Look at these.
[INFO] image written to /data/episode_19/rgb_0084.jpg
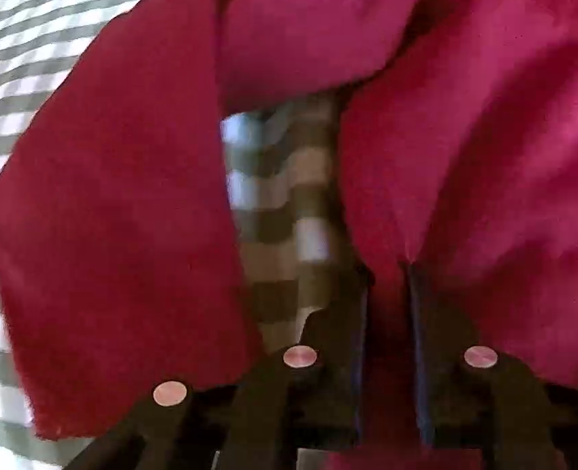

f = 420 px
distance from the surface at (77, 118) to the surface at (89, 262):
4.6cm.
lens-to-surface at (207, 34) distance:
12.3cm.
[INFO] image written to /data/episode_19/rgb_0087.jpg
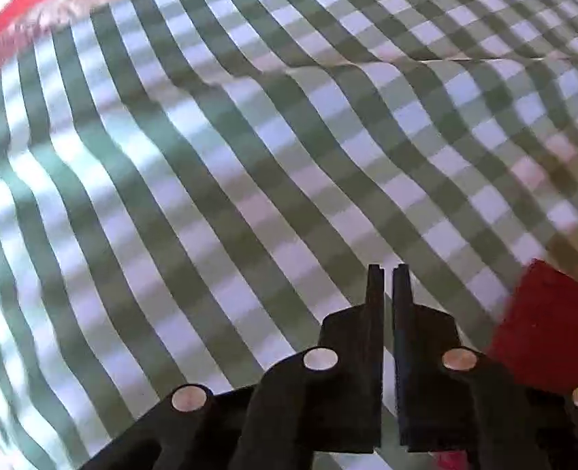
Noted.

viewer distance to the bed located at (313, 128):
16.9cm.
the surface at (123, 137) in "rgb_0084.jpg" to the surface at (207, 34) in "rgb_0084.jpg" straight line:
4.3cm.
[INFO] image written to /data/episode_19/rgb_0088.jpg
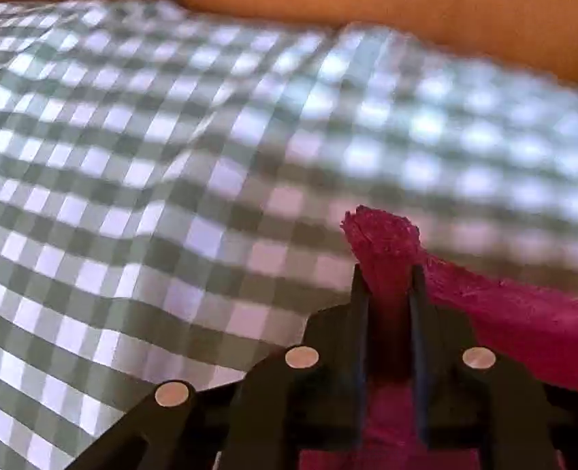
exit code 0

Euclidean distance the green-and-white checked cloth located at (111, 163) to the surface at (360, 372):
17.1cm.
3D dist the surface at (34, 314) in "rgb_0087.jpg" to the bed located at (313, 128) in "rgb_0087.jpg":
14.0cm.
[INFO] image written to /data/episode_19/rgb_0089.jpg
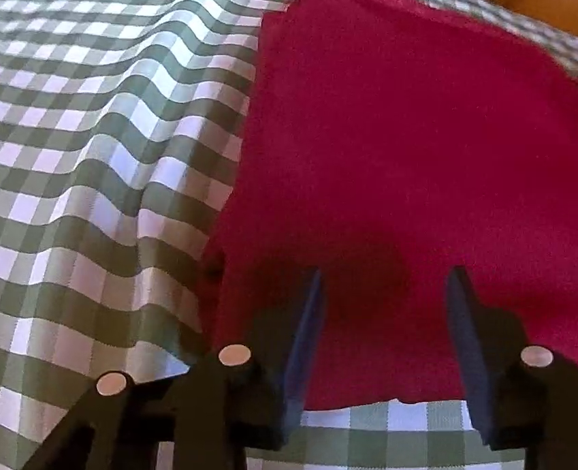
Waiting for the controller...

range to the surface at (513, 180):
17.4cm.
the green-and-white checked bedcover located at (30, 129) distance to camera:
19.2cm.
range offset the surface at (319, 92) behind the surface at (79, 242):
3.6cm.
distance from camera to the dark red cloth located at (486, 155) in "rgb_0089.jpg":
18.0cm.
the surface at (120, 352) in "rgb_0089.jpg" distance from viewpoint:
13.9cm.
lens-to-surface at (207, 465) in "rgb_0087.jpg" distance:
6.5cm.
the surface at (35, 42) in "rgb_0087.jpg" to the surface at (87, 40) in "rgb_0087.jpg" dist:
4.1cm.
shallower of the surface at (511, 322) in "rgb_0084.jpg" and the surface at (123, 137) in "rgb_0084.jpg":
The surface at (511, 322) in "rgb_0084.jpg".
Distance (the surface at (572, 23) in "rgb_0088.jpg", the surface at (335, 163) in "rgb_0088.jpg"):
21.5cm.
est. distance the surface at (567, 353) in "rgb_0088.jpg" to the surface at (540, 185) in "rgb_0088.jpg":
9.0cm.
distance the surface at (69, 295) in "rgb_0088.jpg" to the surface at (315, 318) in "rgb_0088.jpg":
12.9cm.
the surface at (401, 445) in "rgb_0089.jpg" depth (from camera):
13.3cm.
